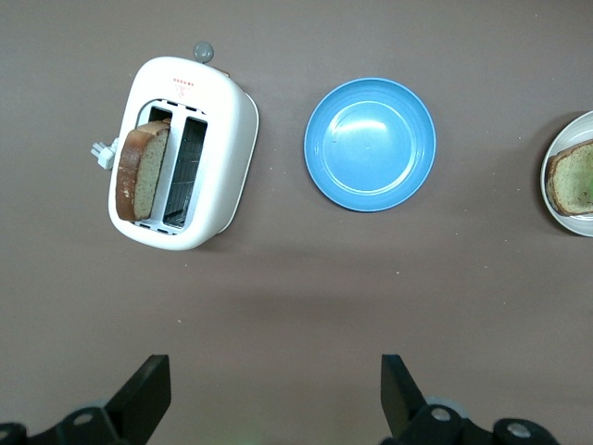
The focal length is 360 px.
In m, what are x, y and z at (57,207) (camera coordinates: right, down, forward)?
(-0.399, -0.032, 0.587)

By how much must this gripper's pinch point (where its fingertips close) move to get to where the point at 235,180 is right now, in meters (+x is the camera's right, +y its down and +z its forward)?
(-0.078, -0.126, 0.334)

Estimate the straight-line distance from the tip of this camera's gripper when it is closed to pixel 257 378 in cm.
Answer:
51.7

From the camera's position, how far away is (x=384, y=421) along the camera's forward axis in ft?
2.112

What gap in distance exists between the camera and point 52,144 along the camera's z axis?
57.1 cm

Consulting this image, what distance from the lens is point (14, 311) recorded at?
2.031 ft

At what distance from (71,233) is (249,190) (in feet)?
1.011

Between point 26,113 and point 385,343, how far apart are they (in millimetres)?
697

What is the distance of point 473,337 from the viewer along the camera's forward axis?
615 mm

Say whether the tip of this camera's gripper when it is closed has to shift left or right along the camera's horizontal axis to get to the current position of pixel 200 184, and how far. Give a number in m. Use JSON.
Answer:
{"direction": "left", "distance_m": 0.104}

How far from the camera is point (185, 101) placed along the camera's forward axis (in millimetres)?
402

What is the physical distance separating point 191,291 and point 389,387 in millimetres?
523

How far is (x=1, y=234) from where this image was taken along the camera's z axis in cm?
59.7

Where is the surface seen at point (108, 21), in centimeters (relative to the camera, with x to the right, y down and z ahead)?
(-28.9, -31.1, 54.0)

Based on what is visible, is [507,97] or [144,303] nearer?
[507,97]

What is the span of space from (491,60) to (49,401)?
94.6 cm

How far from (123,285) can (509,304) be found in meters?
0.656

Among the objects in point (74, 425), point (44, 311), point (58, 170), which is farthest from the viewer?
point (44, 311)

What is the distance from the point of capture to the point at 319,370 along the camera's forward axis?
0.629 metres

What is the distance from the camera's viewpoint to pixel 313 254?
0.595m

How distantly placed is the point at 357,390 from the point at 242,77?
561 mm

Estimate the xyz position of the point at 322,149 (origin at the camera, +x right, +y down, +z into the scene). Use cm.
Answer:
(3.6, -11.9, 55.7)

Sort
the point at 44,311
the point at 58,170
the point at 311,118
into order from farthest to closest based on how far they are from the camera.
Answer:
the point at 44,311, the point at 58,170, the point at 311,118

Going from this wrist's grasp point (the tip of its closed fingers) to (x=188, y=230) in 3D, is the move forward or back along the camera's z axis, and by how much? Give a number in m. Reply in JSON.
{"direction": "forward", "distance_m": 0.260}

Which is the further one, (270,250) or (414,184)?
(270,250)

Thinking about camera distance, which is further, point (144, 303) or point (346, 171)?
point (144, 303)

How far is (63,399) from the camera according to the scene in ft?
2.121
